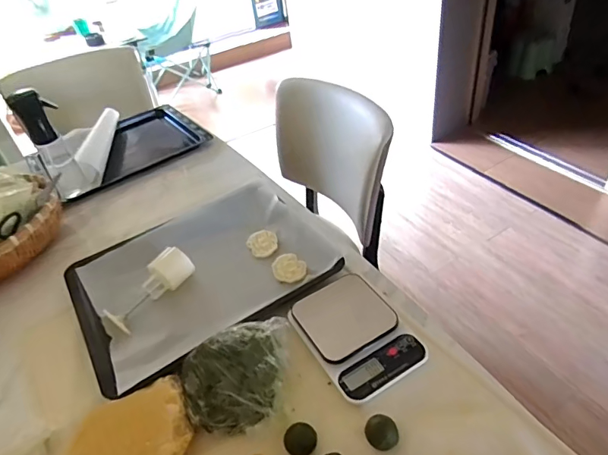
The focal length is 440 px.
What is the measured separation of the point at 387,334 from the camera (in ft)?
2.009

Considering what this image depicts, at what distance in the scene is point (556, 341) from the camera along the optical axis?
138.5 cm

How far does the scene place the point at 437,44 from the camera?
201.2 centimetres

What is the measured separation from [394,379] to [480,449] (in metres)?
0.122

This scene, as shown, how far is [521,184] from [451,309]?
89.6 cm

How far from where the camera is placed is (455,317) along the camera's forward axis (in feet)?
4.944

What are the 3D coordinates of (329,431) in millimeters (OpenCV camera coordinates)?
(32, 246, 535)

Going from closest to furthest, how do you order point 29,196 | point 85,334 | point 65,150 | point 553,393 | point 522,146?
1. point 85,334
2. point 29,196
3. point 65,150
4. point 553,393
5. point 522,146

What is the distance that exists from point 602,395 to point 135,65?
5.893ft

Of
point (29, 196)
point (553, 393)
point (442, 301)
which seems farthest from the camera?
point (442, 301)

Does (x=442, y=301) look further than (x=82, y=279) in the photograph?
Yes

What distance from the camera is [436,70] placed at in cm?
209.1

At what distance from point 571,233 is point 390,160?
33.66 inches

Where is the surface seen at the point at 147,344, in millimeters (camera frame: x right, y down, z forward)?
(-228, 171, 657)

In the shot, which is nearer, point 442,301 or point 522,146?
point 442,301

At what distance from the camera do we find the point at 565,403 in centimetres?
125.5

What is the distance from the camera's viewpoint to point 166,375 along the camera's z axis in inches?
23.65

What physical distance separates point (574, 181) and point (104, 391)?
2.003 m

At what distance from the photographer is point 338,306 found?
0.633 meters

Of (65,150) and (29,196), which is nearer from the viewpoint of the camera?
(29,196)

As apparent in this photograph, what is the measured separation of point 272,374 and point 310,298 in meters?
0.135

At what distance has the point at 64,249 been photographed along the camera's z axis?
3.018ft

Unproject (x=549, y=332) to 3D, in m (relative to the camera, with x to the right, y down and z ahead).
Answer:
(0.797, 0.341, 1.409)
